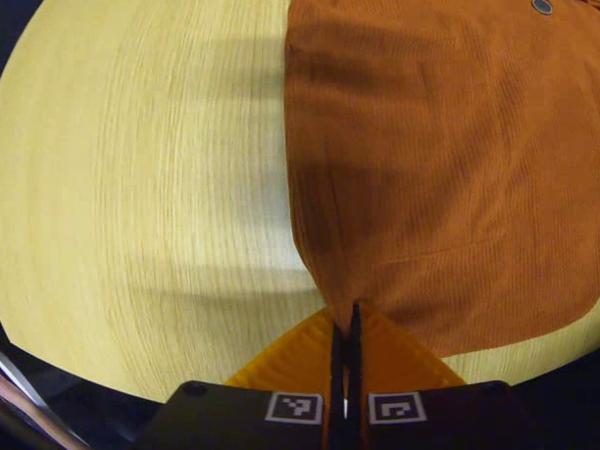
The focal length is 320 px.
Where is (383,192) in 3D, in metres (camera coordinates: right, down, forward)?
(0.047, -0.020, 0.170)

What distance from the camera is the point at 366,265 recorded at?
17.1 cm

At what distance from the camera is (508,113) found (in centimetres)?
16.0

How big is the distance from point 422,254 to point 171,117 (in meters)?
0.192

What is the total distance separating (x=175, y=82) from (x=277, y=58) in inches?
3.04

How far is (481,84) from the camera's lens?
16.0 centimetres

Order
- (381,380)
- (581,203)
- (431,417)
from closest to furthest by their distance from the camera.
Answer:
1. (431,417)
2. (381,380)
3. (581,203)

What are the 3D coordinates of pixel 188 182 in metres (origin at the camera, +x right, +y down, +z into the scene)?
(-0.073, -0.029, 0.195)

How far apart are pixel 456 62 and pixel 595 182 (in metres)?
0.153

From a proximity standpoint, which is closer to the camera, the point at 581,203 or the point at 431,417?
the point at 431,417

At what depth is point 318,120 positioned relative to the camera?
0.564 ft

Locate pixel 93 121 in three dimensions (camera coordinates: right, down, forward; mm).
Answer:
(-175, -86, 204)

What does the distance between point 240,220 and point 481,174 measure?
15.2 centimetres

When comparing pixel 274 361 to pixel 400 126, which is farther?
pixel 400 126

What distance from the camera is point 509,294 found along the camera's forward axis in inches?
6.54

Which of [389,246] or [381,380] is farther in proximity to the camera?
[389,246]

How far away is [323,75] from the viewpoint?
17.0 centimetres

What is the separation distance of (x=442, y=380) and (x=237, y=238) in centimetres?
14.7

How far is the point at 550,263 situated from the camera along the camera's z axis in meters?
0.163

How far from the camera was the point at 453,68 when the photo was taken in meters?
0.161

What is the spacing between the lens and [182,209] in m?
0.196

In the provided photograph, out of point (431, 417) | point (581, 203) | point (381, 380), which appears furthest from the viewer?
point (581, 203)

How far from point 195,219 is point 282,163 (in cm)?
7.0
